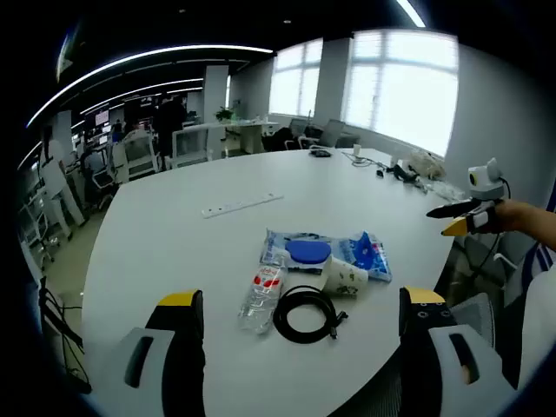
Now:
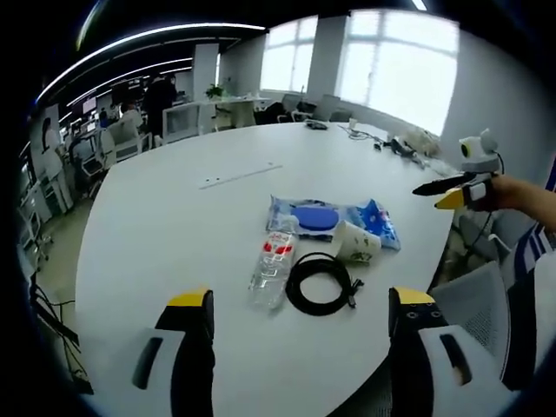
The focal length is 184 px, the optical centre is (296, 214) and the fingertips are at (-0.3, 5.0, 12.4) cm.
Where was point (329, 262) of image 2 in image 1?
[316, 295]
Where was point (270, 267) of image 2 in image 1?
[258, 298]
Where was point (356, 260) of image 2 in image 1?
[342, 293]
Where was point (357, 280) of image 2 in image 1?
[341, 312]
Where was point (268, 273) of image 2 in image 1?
[255, 304]
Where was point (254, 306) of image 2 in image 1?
[243, 330]
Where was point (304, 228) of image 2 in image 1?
[296, 262]
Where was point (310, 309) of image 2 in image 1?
[295, 337]
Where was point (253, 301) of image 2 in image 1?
[242, 326]
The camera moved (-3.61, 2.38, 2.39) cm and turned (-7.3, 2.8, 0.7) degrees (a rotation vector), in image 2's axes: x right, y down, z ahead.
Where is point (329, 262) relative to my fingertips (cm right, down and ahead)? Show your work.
Same point in image 1: (316, 295)
Lens distortion: small
Without the rotation = (316, 295) rotated by (7.3, -2.8, -0.7) degrees = (307, 268)
Shift in x = 307 − 329 = -22 px
Pixels from centre = 307 − 296 = 11 px
Depth = (focal length × move right − pixels from centre × move ahead) / shift = (184 × (-3.61) − 11 × 2.39) / (-22) = (-664.24 − 26.29) / (-22) = -690.53 / (-22) = 31.4 cm
Right of the camera ≈ 5.9 cm
Down from the camera ≈ 8.5 cm
Offset = (right, down, depth) − fingertips = (5.9, 8.5, 31.4) − (-0.3, 5.0, 12.4) = (6.2, 3.5, 19.0) cm
Between the fingers? no
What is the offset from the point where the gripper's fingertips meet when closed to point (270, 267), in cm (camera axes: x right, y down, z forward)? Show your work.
Same point in image 1: (258, 298)
Lens distortion: too large to triangulate
Depth by eye ≈ 26.3 cm
Right of the camera ≈ -3.8 cm
Down from the camera ≈ 7.8 cm
Offset = (right, down, depth) − fingertips = (-3.8, 7.8, 26.3) − (-0.3, 5.0, 12.4) = (-3.5, 2.8, 13.9) cm
Between the fingers? no
